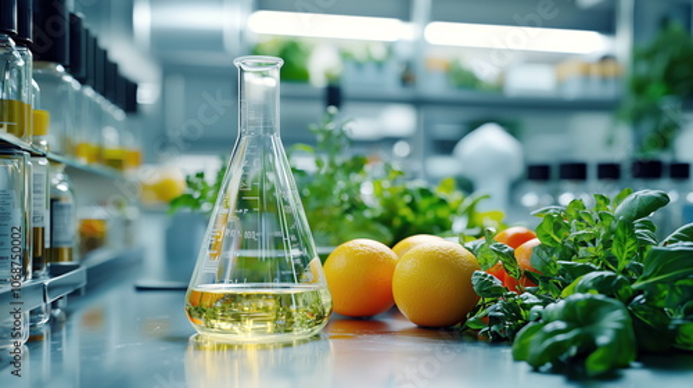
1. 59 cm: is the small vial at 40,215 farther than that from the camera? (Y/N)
Y
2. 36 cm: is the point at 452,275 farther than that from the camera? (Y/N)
Y
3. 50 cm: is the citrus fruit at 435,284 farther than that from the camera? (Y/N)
Y
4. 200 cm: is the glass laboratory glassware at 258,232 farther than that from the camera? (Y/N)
N
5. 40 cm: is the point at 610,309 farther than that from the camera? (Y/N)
Y
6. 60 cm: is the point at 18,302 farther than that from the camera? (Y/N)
Y
